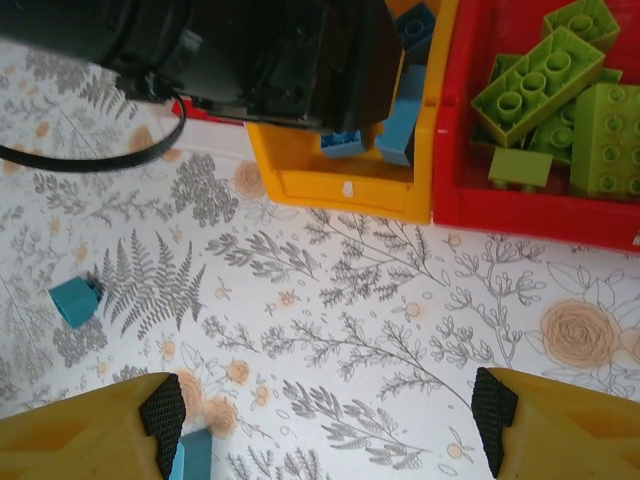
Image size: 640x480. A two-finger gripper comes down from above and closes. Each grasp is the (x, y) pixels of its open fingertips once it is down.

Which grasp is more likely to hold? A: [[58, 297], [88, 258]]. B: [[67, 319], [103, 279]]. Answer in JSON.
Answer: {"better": "B", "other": "slips"}

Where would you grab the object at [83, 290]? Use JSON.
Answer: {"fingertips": [[60, 318], [110, 279]]}

